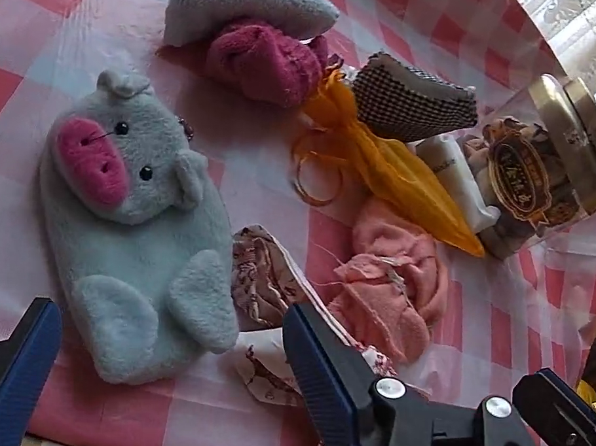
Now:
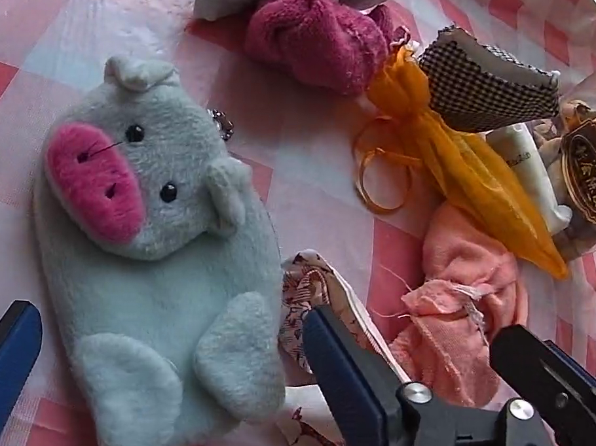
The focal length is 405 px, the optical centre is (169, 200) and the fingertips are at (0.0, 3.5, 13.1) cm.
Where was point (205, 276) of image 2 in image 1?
[172, 240]
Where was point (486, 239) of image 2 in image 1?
[408, 224]
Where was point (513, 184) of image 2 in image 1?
[432, 180]
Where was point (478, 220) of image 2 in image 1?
[400, 209]
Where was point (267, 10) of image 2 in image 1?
[223, 39]
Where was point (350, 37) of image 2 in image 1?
[289, 62]
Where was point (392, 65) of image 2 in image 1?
[325, 85]
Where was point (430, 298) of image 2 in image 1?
[357, 267]
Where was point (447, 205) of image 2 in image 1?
[374, 198]
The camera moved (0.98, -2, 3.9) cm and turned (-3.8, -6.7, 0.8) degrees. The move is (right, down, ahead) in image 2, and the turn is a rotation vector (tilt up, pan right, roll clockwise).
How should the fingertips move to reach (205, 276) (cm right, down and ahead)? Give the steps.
In image 1: (172, 240)
Lens distortion: small
Without the rotation = (172, 240) rotated by (3.8, 6.7, -0.8) degrees = (220, 213)
Shift in y = 213 - 276 = -63 px
Pixels from centre = 213 - 200 = 13 px
Depth = (focal length * move down - pixels from centre * move ahead) / shift = (405 * (-2) - 13 * 3.9) / (-63) = (-810 - 50.7) / (-63) = -860.7 / (-63) = 13.7 cm
Right of the camera = (x - centre x) * depth / focal length = (205 - 169) * 13.7 / 405 = 1.2 cm
Down from the camera = (y - centre y) * depth / focal length = (276 - 200) * 13.7 / 405 = 2.6 cm
From the fingertips = (right, down, depth) - fingertips = (1.2, 2.6, 13.7) - (0.0, 3.5, 13.1) = (1.2, -0.9, 0.6) cm
Between the fingers? maybe
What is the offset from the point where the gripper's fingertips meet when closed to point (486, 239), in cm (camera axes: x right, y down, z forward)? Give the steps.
In image 1: (408, 224)
Lens distortion: too large to triangulate
Depth by eye ~ 14.6 cm
Right of the camera ~ 14.9 cm
Down from the camera ~ 1.8 cm
From the fingertips = (right, down, depth) - fingertips = (14.9, 1.8, 14.6) - (0.0, 3.5, 13.1) = (14.9, -1.7, 1.5) cm
Between the fingers? no
